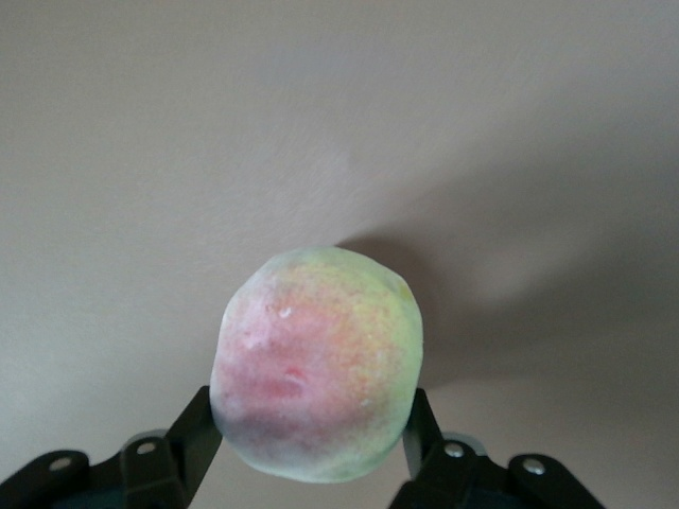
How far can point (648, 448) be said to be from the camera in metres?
0.184

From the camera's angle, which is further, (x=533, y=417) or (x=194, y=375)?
(x=194, y=375)

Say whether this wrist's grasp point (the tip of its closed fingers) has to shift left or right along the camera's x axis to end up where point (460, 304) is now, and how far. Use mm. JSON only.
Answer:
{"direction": "right", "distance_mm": 66}

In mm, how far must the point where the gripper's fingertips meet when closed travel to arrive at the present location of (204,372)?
93

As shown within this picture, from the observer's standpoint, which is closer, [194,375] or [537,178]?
[537,178]

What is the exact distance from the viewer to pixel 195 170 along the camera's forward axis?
0.211 meters

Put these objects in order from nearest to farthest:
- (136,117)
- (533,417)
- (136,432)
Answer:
(533,417) → (136,117) → (136,432)

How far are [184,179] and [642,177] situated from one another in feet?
0.692

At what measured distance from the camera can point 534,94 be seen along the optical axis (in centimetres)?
17.1

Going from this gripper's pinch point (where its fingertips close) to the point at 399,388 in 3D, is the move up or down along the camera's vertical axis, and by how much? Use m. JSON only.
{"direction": "up", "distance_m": 0.020}

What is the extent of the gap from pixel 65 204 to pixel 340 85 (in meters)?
0.169

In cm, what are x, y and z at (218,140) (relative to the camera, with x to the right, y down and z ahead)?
(-6.2, -5.8, 20.6)

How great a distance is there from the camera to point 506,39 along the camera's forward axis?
0.559 feet

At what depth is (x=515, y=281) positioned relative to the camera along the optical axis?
0.185 metres

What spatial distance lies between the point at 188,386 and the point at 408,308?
6.21 inches

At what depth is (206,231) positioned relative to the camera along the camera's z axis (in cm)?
21.5

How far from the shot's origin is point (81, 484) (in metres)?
0.102

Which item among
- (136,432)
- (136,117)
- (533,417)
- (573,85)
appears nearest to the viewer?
(573,85)

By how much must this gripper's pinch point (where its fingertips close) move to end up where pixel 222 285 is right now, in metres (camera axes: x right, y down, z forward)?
(-0.053, -0.044, 0.054)

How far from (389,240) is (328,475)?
10.6 cm

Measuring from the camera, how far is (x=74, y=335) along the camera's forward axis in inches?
9.64

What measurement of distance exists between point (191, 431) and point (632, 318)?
0.596 ft

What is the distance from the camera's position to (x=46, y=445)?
0.865 feet

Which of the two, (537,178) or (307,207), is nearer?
(537,178)

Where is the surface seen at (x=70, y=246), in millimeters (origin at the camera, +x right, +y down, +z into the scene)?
(-157, -6, 235)

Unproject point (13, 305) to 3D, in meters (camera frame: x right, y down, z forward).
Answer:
(-0.203, 0.031, 0.251)

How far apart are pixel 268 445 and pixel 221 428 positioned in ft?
0.063
